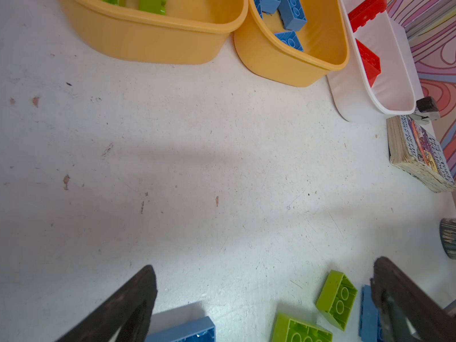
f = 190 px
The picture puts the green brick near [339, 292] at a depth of 9 inches.
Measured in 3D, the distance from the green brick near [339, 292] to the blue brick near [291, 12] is 14 inches.
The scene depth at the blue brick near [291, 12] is 11 inches.
